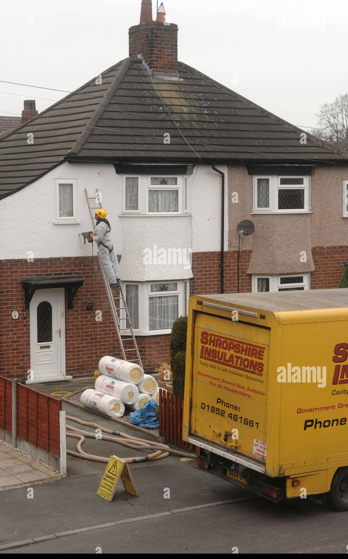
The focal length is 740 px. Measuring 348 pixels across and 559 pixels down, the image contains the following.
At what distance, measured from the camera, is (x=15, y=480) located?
11.1 meters

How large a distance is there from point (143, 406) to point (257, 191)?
807 centimetres

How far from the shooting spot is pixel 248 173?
20.1 m

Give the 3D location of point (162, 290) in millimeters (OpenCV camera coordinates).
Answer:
(-304, 293, 19155)

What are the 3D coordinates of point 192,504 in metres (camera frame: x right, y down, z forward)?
(0.25, 3.11, 10.29)

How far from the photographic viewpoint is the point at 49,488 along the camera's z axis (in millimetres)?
10841

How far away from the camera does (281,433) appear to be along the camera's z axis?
29.4 ft

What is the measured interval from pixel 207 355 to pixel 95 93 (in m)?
12.4

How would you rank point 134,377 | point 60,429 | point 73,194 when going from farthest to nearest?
point 73,194
point 134,377
point 60,429

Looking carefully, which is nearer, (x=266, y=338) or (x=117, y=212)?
(x=266, y=338)

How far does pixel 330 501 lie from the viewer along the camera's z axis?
9639 millimetres

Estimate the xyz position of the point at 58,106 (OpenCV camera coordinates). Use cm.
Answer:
(-332, -498, 2134)

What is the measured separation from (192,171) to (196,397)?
9729mm

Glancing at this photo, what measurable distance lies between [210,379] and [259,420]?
1.21m

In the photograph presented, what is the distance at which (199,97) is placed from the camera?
70.0ft

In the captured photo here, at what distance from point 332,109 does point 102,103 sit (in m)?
62.6

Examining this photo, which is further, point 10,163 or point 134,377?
point 10,163

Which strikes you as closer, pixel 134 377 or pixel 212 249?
pixel 134 377

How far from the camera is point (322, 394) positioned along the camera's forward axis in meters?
9.27

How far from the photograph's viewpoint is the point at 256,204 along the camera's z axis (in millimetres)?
20361

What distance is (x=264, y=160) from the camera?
65.5 ft

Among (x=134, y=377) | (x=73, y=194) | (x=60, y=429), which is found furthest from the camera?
(x=73, y=194)

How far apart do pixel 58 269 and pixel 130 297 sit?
7.13ft
